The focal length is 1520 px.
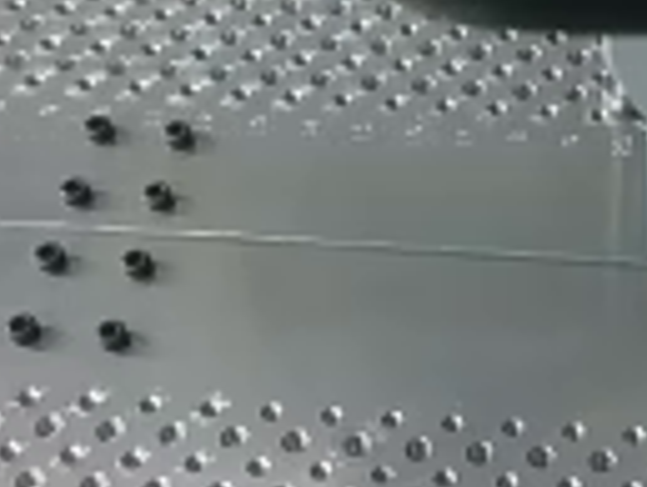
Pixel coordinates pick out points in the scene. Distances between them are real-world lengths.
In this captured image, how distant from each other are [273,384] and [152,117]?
0.437ft

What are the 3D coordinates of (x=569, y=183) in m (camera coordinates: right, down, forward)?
(0.090, -0.022, 0.558)

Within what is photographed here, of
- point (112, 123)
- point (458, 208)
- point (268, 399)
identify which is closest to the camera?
point (268, 399)

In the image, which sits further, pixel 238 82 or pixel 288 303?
pixel 238 82

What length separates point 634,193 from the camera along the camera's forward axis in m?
0.551

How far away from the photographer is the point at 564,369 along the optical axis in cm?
51.0

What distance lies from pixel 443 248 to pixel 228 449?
0.339 ft

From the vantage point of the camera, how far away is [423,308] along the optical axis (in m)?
0.533

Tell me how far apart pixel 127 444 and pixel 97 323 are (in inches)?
1.97

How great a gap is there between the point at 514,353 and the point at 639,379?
0.142 ft

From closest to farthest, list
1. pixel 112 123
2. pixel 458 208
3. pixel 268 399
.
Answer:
1. pixel 268 399
2. pixel 458 208
3. pixel 112 123

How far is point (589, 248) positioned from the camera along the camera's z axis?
0.539 m

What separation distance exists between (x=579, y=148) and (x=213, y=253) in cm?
13.9

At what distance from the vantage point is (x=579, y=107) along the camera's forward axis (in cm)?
57.9

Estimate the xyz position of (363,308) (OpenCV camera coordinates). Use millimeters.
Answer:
(14, 23, 536)

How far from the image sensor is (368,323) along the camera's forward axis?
1.745 feet

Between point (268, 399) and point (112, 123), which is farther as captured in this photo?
point (112, 123)

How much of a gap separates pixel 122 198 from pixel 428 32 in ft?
0.449

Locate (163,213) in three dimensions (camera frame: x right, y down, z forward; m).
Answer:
(-0.057, -0.011, 0.573)

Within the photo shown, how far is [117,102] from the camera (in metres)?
0.608

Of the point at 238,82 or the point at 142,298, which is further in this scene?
the point at 238,82

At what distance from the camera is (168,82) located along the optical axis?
613mm

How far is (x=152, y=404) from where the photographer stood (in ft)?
1.727
